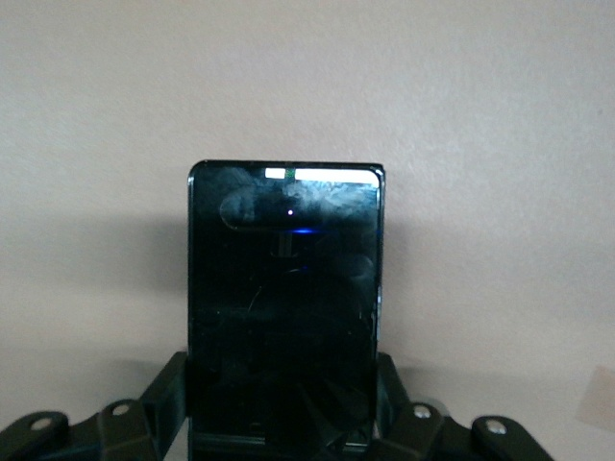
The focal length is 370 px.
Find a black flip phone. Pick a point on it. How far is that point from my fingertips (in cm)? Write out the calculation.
Where the fingertips would meet: at (285, 367), depth: about 16.4 cm
Black flip phone: at (284, 235), depth: about 13.1 cm
Forward = object depth - fingertip depth = 13.1 - 16.4 = -3.3 cm
Right of the fingertips: about 0.2 cm
Down from the fingertips: about -5.8 cm
Straight-line distance = sqrt(forward^2 + right^2 + down^2) = sqrt((-3.3)^2 + 0.2^2 + (-5.8)^2) = 6.7 cm
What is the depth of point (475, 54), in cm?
13.8
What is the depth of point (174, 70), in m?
0.147
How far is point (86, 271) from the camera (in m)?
0.156
